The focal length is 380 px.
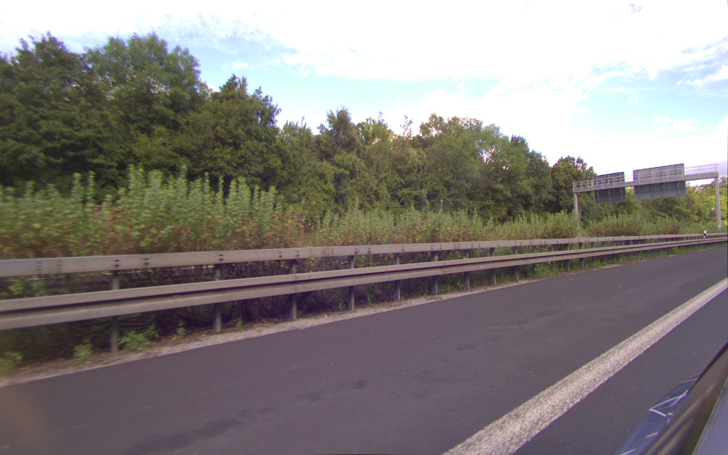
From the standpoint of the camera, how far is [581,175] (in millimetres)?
62101

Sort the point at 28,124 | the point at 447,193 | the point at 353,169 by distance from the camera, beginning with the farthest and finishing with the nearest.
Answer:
the point at 447,193, the point at 353,169, the point at 28,124

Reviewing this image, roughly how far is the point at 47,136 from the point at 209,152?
812cm

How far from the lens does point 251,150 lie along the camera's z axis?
26281 mm

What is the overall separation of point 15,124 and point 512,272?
936 inches

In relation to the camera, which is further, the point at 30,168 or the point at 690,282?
the point at 30,168

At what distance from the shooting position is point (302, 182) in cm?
3234

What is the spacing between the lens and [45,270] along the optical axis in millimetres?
4361

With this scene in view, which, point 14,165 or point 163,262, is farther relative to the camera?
point 14,165

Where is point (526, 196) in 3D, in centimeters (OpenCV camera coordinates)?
(2356, -364, 5300)

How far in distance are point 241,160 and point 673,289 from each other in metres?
23.4

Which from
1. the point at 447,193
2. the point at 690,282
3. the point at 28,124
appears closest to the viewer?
the point at 690,282

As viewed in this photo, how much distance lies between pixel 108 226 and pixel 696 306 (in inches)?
393

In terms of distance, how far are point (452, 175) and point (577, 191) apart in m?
27.7

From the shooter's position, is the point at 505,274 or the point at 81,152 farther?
the point at 81,152

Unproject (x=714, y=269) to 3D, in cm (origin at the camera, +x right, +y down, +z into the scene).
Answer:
(1266, 158, 1341)

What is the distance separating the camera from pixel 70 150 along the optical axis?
2226 centimetres

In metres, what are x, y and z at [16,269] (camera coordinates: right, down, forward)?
(-3.82, 0.50, 4.20)

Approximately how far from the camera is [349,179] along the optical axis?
35.3 m

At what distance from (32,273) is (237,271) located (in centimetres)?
258

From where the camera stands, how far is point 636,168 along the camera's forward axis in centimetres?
5151

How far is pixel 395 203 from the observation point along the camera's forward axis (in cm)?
3763

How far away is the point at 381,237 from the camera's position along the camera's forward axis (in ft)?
29.4
